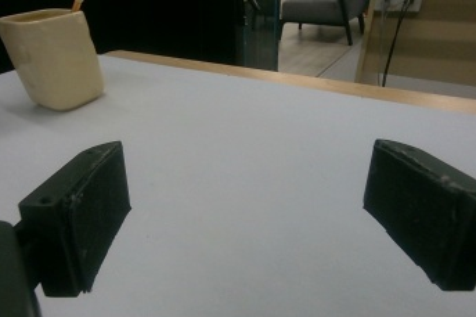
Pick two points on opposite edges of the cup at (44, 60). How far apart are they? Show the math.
Actual size ≈ 9.9 cm
Edges: (16, 69), (93, 46)
Size in pixels = √((93 − 16)² + (69 − 46)²) = 80 px
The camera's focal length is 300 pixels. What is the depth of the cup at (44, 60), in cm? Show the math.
Depth = focal length × actual size ÷ size in pixels = 300 × 9.9 ÷ 80 = 37.1 cm
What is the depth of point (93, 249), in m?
0.079
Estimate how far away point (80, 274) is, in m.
0.073
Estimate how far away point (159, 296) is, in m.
0.175
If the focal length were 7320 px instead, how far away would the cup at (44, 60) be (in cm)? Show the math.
Depth = focal length × actual size ÷ size in pixels = 7320 × 9.9 ÷ 80 = 905.9 cm
